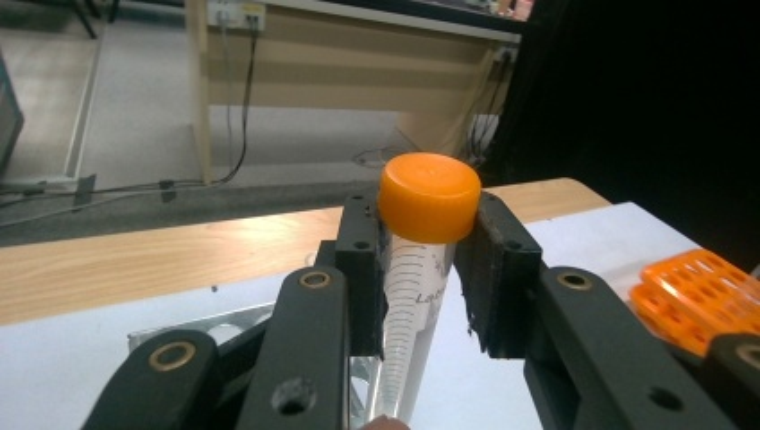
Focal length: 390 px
Planning a pinch grasp: is the orange cap narrower than the 1.4 inches finger gap? Reply YES or NO. YES
Say the depth of the orange cap. [inches] It's 3.4 inches away.
